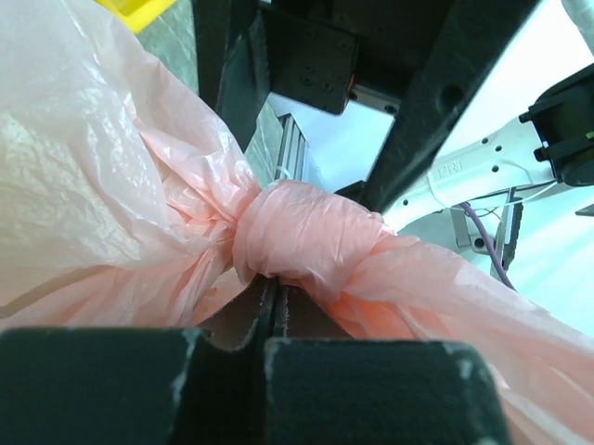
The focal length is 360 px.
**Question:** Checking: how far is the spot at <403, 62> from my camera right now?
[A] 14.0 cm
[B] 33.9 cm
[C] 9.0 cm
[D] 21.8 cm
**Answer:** [A]

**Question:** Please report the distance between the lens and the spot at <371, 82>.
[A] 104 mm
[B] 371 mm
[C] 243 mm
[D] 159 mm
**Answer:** [D]

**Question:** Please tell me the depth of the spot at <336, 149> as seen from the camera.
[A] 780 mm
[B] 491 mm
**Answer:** [A]

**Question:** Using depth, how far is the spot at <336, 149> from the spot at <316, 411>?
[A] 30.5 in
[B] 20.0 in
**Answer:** [A]

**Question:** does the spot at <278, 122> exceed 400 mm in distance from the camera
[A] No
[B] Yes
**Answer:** [B]

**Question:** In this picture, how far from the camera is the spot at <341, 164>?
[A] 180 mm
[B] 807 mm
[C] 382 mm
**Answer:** [B]

